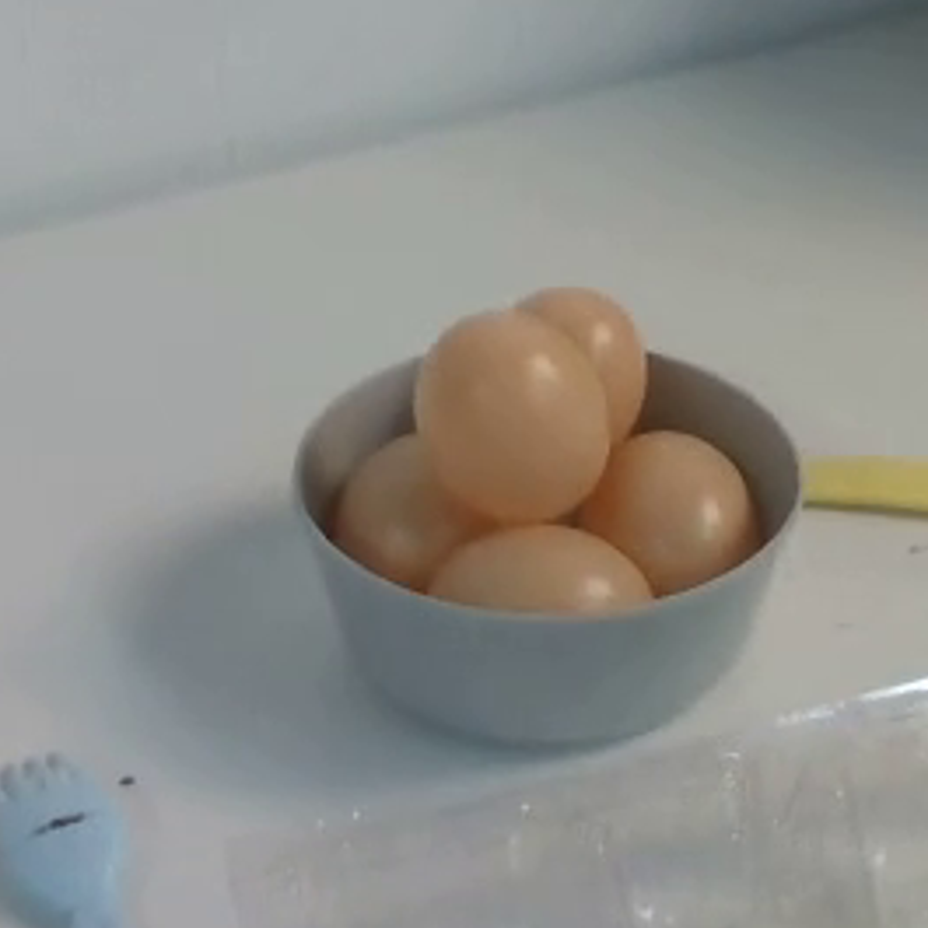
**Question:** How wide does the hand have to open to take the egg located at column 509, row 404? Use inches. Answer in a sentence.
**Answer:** The real width of the egg located at column 509, row 404 is roughly 1.7in.

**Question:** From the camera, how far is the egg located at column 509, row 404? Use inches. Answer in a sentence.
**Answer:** The egg located at column 509, row 404 lies at roughly 19.2in from the camera.

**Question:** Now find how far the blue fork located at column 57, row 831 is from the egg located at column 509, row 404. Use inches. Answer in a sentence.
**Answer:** The distance of the egg located at column 509, row 404 from the blue fork located at column 57, row 831 is about 5.4in.

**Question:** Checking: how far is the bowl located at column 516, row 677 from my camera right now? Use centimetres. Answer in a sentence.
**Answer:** The bowl located at column 516, row 677 is at a depth of 46.5cm.

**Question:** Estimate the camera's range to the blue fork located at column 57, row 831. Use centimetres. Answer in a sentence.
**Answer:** Along the camera's viewing axis, the blue fork located at column 57, row 831 is 45.2cm out.

